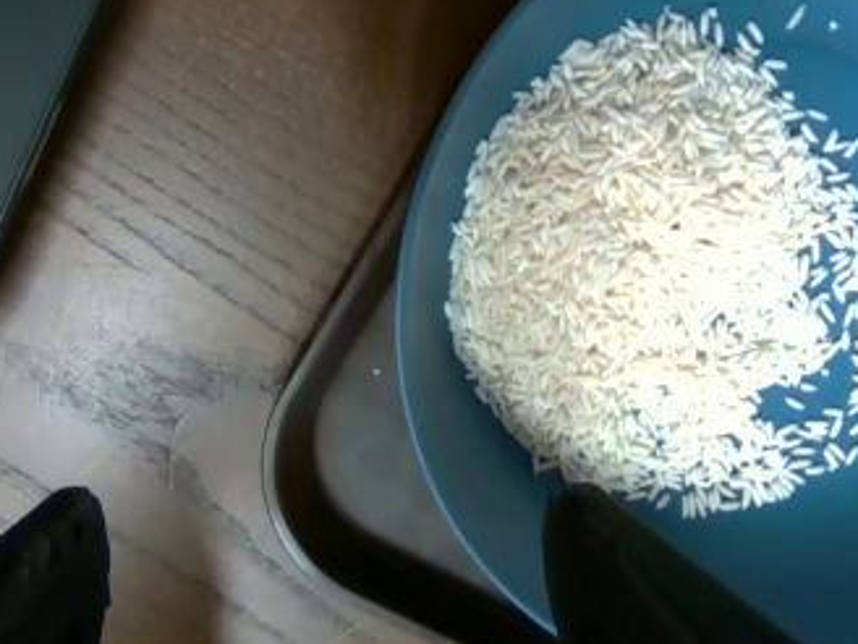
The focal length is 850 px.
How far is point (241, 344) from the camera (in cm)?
23.7
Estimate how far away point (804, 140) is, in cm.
22.1
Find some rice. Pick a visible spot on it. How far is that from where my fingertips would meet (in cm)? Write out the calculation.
Where the fingertips would meet: pixel (319, 530), depth: about 9.5 cm
Rice: pixel (639, 310), depth: about 22.6 cm
Ahead = object depth - fingertip depth = 22.6 - 9.5 = 13.1 cm
Right of the fingertips: about 8.4 cm
Down from the fingertips: about -1.2 cm
Distance = sqrt(ahead^2 + right^2 + down^2) = sqrt(13.1^2 + 8.4^2 + (-1.2)^2) = 15.6 cm
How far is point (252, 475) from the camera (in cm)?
24.6
